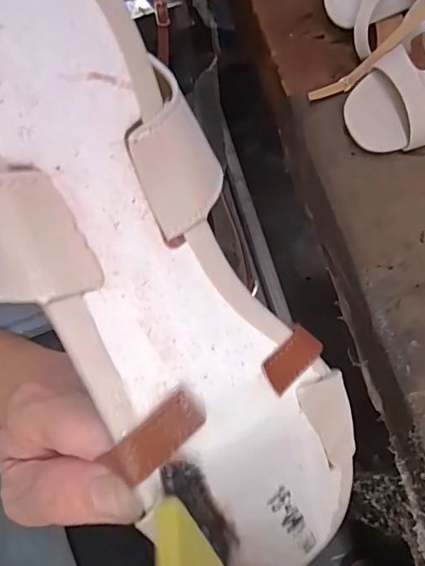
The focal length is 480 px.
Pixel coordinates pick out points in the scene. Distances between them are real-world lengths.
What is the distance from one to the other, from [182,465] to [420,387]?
12.02 inches

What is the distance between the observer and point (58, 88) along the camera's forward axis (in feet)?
0.411

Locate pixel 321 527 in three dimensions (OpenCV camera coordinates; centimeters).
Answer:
(4.8, 10.8, 19.5)

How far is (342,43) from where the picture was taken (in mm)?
512

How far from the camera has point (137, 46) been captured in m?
0.130

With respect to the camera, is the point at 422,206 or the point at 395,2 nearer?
the point at 422,206

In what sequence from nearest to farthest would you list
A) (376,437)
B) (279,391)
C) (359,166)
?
(279,391), (359,166), (376,437)

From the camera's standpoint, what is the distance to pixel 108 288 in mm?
134

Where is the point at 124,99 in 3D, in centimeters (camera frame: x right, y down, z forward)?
(-2.1, -4.5, 13.3)

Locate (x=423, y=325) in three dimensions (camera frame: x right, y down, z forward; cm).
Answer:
(18.4, 3.9, 39.8)

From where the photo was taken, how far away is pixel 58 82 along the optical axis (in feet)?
0.410

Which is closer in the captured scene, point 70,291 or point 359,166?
point 70,291

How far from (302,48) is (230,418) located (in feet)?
1.579

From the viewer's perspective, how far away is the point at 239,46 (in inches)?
47.27

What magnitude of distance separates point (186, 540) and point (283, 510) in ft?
0.195

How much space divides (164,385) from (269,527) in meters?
0.080

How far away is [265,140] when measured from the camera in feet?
4.306

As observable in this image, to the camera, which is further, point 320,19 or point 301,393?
point 320,19

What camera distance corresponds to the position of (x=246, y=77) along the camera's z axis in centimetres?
125.2

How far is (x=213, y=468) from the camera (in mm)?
144

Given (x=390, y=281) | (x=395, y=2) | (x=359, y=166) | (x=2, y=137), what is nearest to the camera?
(x=2, y=137)

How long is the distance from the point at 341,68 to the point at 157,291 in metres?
0.447

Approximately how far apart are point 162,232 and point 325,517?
14.3 cm
